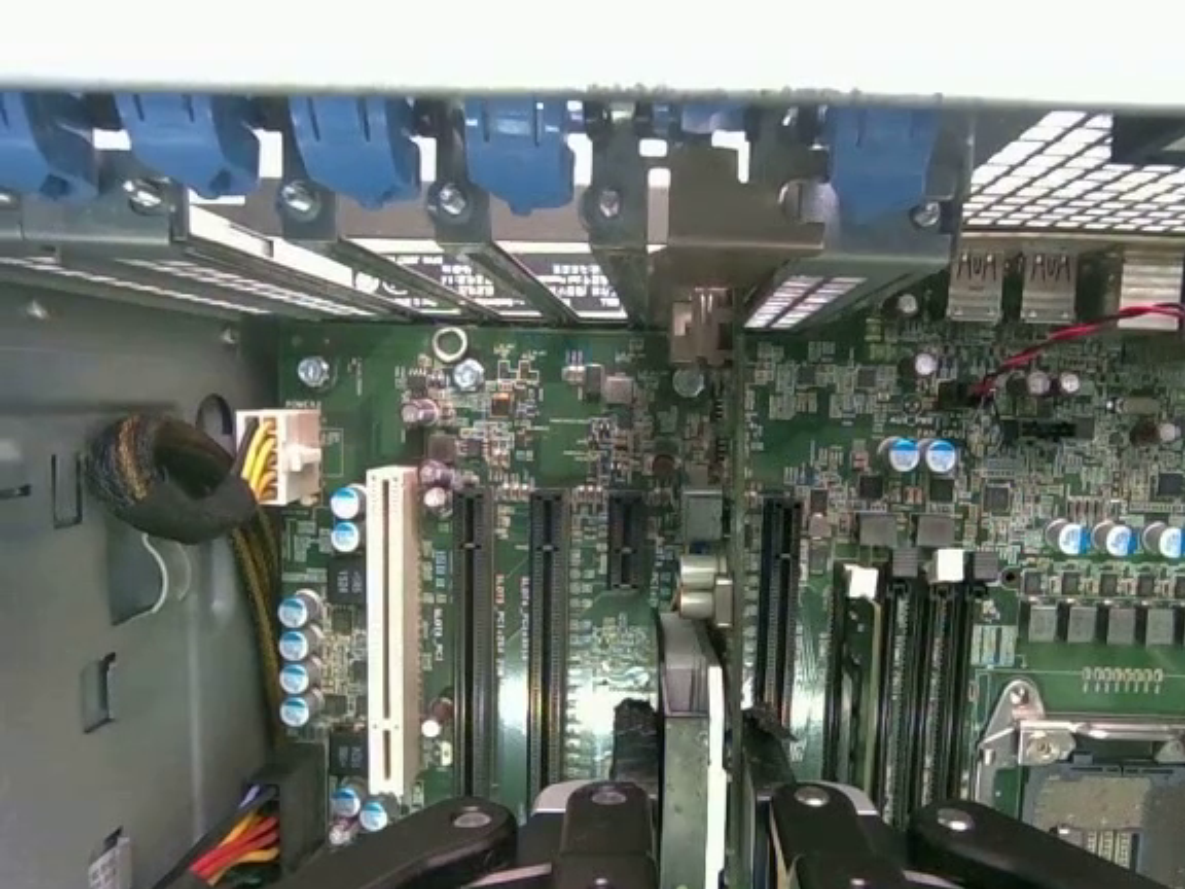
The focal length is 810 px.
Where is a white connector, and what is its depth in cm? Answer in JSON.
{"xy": [295, 424], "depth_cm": 20.1}
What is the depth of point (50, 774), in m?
0.152
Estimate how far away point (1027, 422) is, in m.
0.209
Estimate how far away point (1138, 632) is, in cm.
21.3
